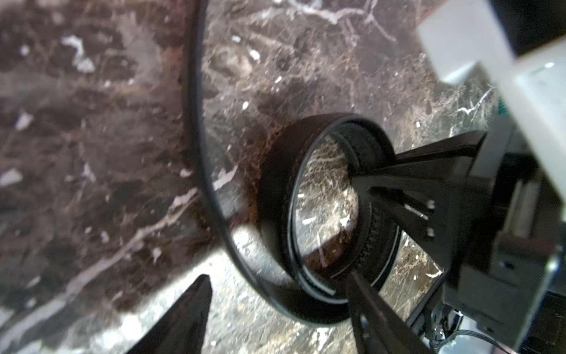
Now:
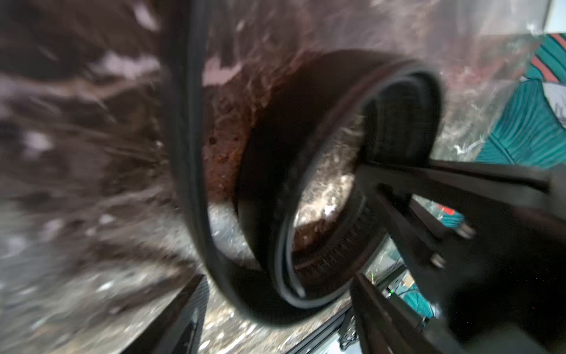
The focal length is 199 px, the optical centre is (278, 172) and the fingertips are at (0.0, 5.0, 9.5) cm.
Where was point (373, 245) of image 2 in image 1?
[392, 236]
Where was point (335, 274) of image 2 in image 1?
[367, 271]
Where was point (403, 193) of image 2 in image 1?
[392, 189]
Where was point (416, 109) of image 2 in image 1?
[364, 129]
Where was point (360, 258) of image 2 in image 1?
[384, 251]
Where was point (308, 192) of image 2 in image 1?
[319, 215]
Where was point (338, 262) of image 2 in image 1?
[367, 260]
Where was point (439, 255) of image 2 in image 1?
[429, 228]
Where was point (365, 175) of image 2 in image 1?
[359, 184]
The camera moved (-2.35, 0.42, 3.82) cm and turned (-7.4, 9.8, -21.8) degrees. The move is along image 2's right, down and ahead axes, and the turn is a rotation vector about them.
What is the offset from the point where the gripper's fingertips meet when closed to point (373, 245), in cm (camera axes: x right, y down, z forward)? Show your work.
Match in image 1: (392, 236)
Lens distortion: small
Without the rotation = (392, 236) rotated by (7.4, -9.8, 21.8) degrees = (324, 233)
Parallax in x = 324 - 373 = -49 px
Pixels from centre = 324 - 278 = 46 px
Depth = (focal length * move right - pixels from centre * move ahead) / parallax = (199 * (-2.35) - 46 * 3.82) / (-49) = (-467.65 - 175.72) / (-49) = -643.37 / (-49) = 13.1 cm
Right of the camera ~ 6.3 cm
Down from the camera ~ 4.5 cm
Offset = (right, down, depth) - fingertips = (6.3, 4.5, 13.1) - (0.0, 5.0, 9.5) = (6.3, -0.5, 3.6) cm
Between the fingers? no
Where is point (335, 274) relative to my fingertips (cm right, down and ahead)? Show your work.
Match in image 1: (367, 271)
Lens distortion: small, but non-square pixels can throw off triangulation
Depth by eye ~ 13.2 cm
Right of the camera ~ 3.8 cm
Down from the camera ~ 6.4 cm
Offset = (right, down, depth) - fingertips = (3.8, 6.4, 13.2) - (0.0, 5.0, 9.5) = (3.8, 1.4, 3.7) cm
Between the fingers? no
